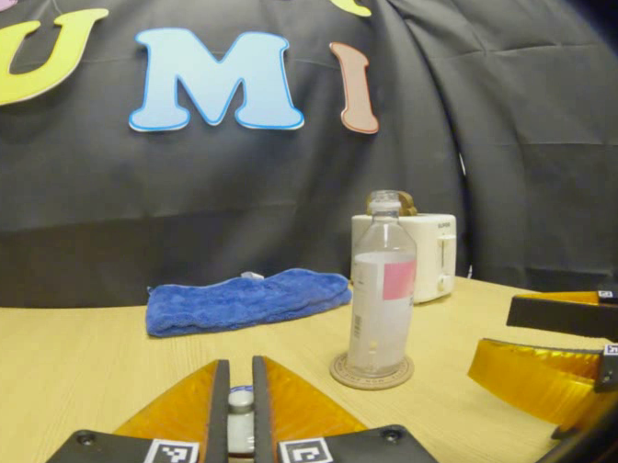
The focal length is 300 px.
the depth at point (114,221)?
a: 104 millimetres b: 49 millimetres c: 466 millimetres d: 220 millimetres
c
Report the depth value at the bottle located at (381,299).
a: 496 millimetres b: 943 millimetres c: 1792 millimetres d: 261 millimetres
d
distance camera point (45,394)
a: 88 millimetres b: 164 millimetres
b
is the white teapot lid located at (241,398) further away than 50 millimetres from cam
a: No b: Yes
b
